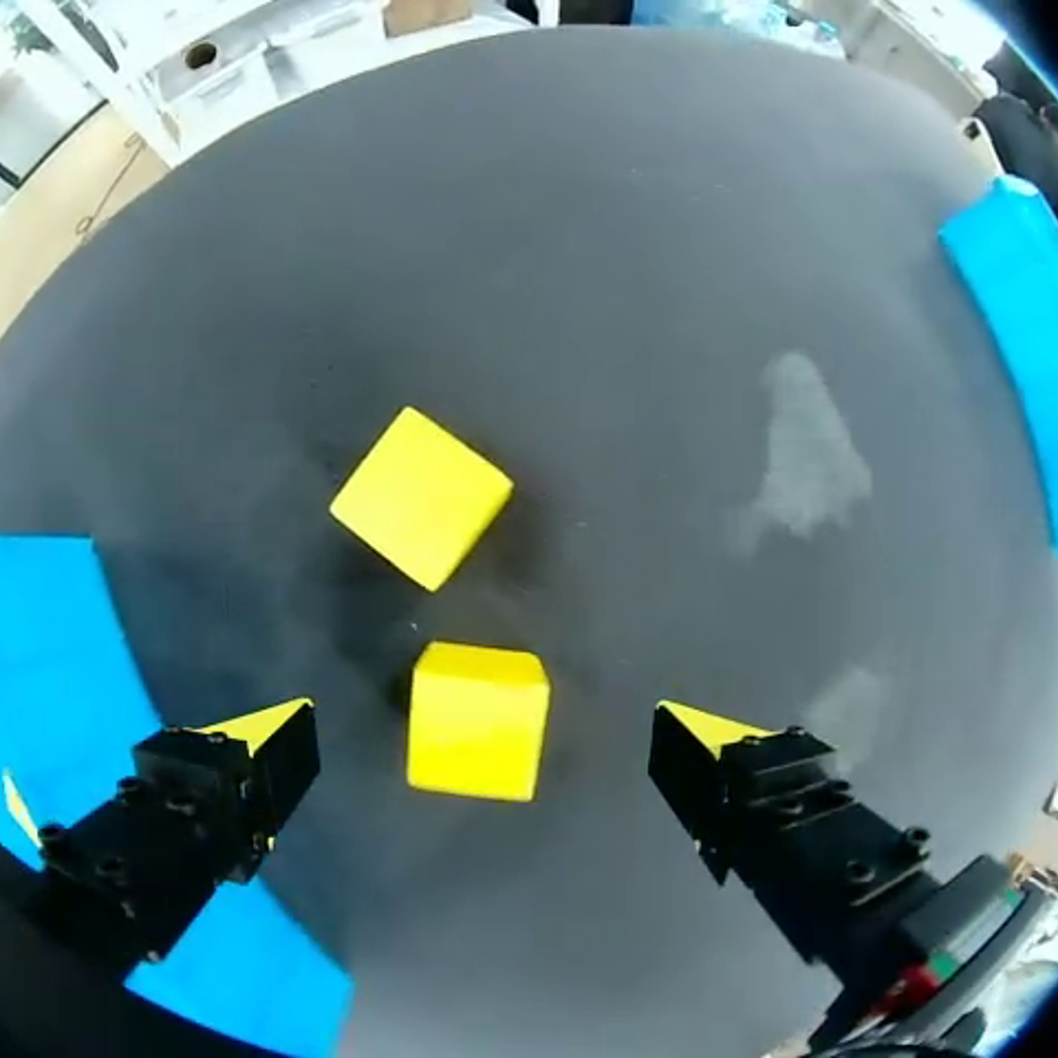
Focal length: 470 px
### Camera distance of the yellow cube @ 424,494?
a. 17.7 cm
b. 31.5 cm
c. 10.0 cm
c

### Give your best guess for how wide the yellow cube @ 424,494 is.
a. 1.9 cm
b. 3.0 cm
b

